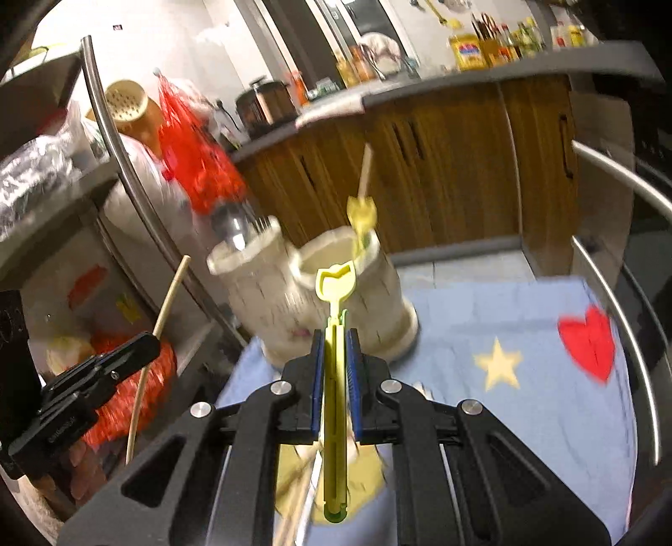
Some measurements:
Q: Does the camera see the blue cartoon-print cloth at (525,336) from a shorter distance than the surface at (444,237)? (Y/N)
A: Y
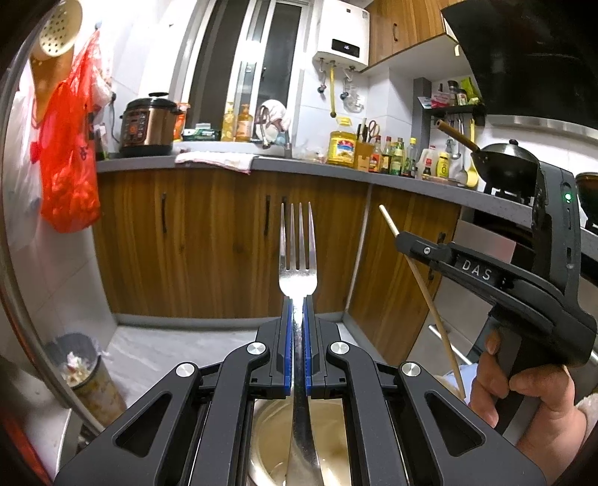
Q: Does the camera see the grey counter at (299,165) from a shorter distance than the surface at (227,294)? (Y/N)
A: Y
